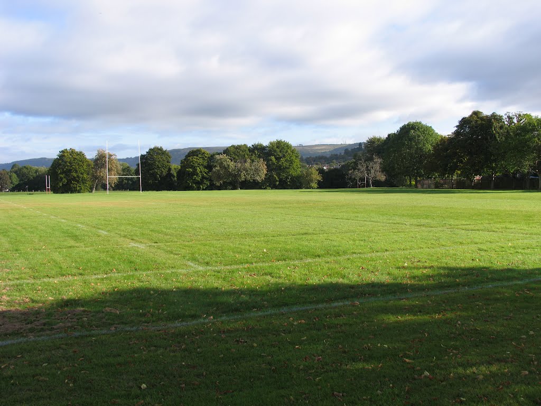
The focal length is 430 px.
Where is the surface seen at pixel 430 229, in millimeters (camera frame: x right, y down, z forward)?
(6401, 1044, 17141)

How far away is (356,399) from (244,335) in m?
2.12

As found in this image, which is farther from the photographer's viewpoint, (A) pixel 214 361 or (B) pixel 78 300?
(B) pixel 78 300

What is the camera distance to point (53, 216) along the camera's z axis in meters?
26.2

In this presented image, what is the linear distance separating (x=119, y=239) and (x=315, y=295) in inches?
386

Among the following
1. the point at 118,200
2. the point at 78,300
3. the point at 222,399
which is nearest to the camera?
the point at 222,399

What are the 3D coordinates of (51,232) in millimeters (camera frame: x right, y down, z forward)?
(-8957, 1199, 17562)

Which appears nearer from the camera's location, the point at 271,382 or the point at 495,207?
the point at 271,382

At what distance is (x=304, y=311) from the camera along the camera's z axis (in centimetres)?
689

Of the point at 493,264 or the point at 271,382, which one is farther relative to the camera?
the point at 493,264

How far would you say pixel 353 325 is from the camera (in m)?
6.00

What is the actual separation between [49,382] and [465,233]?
582 inches

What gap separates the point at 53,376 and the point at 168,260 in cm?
676

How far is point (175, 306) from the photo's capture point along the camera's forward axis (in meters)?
7.23

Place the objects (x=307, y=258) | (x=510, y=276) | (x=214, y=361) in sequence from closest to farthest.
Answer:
(x=214, y=361), (x=510, y=276), (x=307, y=258)

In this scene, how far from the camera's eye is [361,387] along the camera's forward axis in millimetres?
4168

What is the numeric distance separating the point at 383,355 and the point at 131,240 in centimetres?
1202

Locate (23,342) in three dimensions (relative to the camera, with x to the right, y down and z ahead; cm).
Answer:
(-326, 185, 568)

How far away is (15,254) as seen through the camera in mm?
12398

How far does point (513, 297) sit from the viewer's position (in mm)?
7285

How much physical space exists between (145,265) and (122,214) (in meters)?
17.6

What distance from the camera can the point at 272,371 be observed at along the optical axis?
4574mm

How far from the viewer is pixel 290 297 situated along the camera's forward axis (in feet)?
25.1
